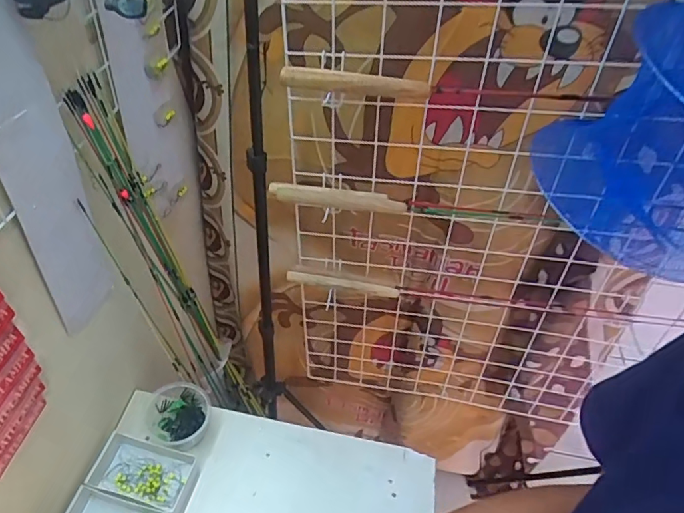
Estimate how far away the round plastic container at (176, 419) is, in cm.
79.0
